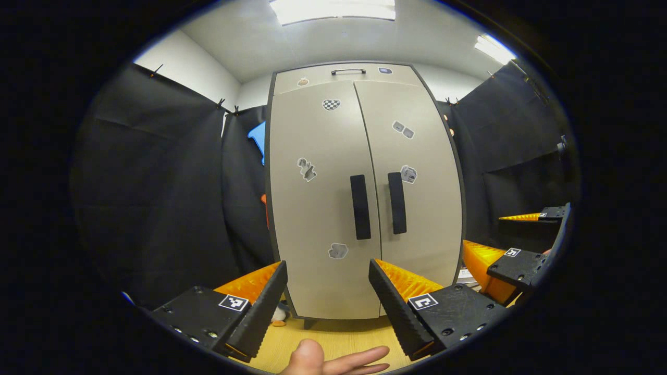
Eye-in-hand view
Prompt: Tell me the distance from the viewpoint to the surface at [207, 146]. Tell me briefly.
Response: Maybe 688 millimeters.

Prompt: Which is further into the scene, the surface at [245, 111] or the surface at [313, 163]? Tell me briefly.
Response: Looks like the surface at [245, 111].

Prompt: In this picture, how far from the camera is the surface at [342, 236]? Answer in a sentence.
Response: Its depth is about 337 millimeters.

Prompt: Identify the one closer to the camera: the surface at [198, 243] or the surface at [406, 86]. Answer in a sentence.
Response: The surface at [406, 86] is closest.

